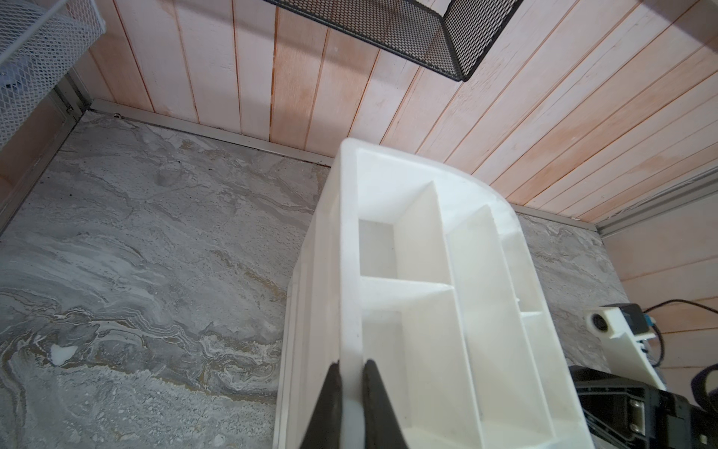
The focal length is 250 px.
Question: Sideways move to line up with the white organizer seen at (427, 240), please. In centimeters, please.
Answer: Approximately 5.3 cm right.

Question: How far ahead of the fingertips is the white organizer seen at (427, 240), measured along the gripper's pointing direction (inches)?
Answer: Estimated 3.7 in.

